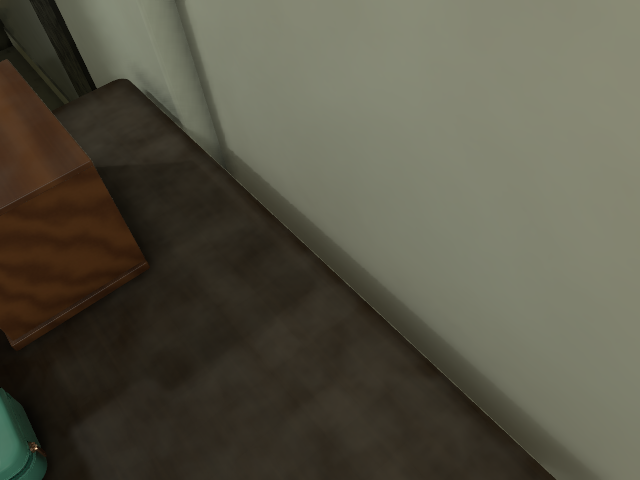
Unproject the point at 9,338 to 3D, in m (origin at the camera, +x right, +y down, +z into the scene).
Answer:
(-0.310, 0.098, 0.577)

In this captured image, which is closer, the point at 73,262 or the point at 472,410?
the point at 472,410

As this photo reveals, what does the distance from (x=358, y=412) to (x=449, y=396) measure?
81mm

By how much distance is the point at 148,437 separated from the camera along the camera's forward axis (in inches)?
20.03

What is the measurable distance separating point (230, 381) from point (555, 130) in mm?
354

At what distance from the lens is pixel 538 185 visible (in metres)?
0.377

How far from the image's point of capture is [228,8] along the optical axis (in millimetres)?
603

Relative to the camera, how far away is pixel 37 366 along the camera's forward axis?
56.7 cm

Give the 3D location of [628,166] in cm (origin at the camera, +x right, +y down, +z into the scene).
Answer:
(16.8, -4.0, 31.3)

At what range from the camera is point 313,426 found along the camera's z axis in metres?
0.500

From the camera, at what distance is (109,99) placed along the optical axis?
0.840 metres

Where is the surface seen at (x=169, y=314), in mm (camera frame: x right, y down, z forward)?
(-154, 76, 590)

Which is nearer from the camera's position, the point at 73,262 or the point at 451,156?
the point at 451,156

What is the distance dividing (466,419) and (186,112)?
22.20 inches

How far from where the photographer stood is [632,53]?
0.276 meters

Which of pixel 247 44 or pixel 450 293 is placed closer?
pixel 450 293

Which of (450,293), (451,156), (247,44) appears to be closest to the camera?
(451,156)

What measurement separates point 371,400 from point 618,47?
0.343 m

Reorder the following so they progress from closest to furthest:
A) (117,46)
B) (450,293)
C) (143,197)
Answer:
(450,293) → (143,197) → (117,46)

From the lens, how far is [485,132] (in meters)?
0.390

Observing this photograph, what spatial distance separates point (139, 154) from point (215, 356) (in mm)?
331

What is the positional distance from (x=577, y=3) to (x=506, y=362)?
35.0cm

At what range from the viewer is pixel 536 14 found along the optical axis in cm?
30.7
